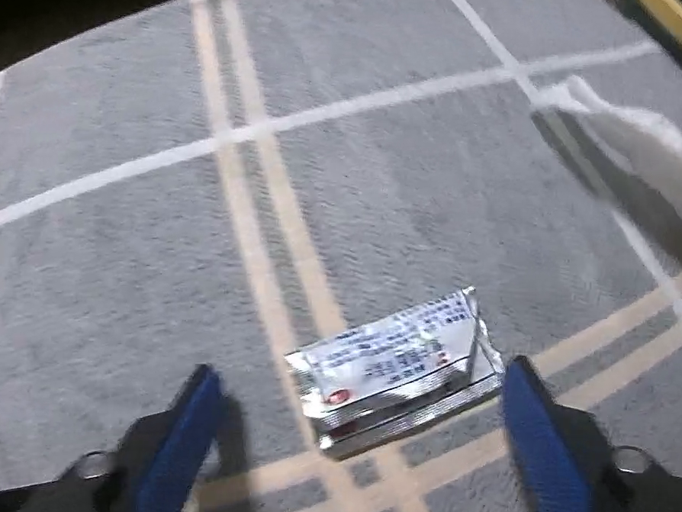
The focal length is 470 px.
Edge to edge, how wide is the small silver wrapper in centimetres? Number only. Answer: 3.3
Report the depth value at the small silver wrapper. (Unit: centimetres) Number only. Answer: 12.0
